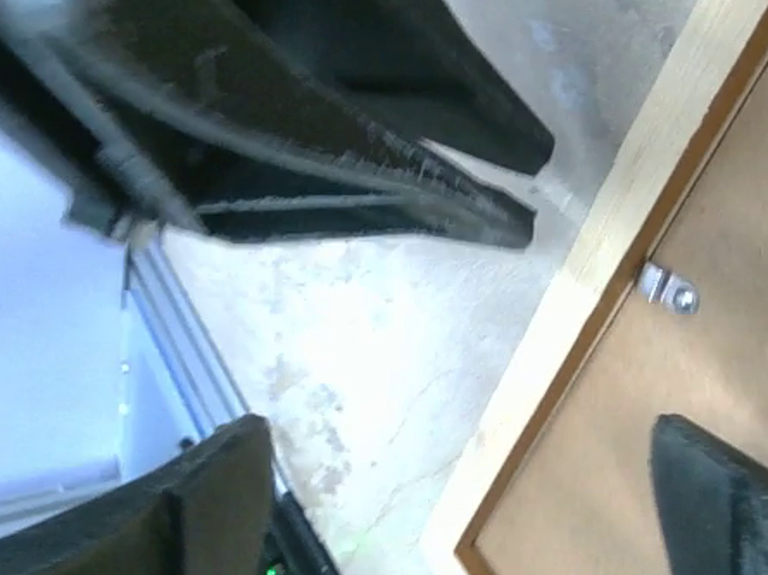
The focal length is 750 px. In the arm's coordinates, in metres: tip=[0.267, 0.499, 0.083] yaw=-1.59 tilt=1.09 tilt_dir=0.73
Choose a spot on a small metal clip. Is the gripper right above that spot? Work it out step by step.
Small metal clip: pixel (667, 289)
Going straight down, the gripper lands at: (643, 391)
Gap right in the image ≈ 0.007 m
Gap up in the image ≈ 0.025 m
Image right, in the arm's axes = (cos(yaw), sin(yaw)) = (cos(-1.59), sin(-1.59)) = (-0.019, -1.000)
Image up, in the arm's axes = (-sin(yaw), cos(yaw)) = (1.000, -0.019)
Move = gap right × image right + gap up × image up = 0.007 × (-0.019, -1.000) + 0.025 × (1.000, -0.019) = (0.025, -0.007) m
Target = tip + move = (0.267, 0.499) + (0.025, -0.007) = (0.292, 0.492) m
Length of the move = √(0.025² + (-0.007)²) = 0.026 m
Lined up (within 0.02 m)? 0.026 ≥ 0.02, so no
